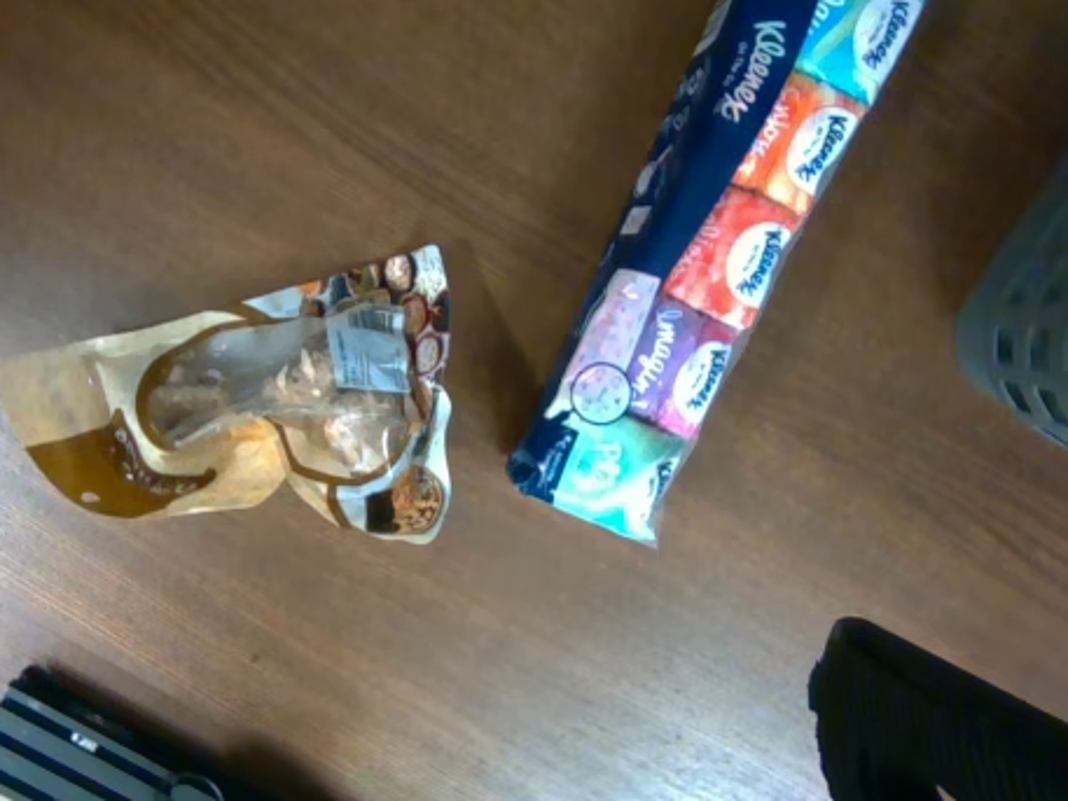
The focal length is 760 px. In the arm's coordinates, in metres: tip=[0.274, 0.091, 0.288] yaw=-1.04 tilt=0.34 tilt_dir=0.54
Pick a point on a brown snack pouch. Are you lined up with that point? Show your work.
Brown snack pouch: pixel (269, 391)
Where the gripper would land: (434, 409)
Offset right in the picture ≈ -0.078 m
Offset up in the picture ≈ 0.007 m
Picture right, in the arm's axes = (cos(yaw), sin(yaw)) = (cos(-1.04), sin(-1.04)) = (0.506, -0.862)
Picture up, in the arm's axes = (-sin(yaw), cos(yaw)) = (0.862, 0.506)
Move = offset right · picture right + offset up · picture up = -0.078 · (0.506, -0.862) + 0.007 · (0.862, 0.506) = (-0.033, 0.071) m
Goal = tip + move = (0.274, 0.091) + (-0.033, 0.071) = (0.241, 0.162) m
Distance to move = √((-0.033)² + 0.071²) = 0.078 m
Lined up (within 0.02 m)? 0.078 ≥ 0.02, so no
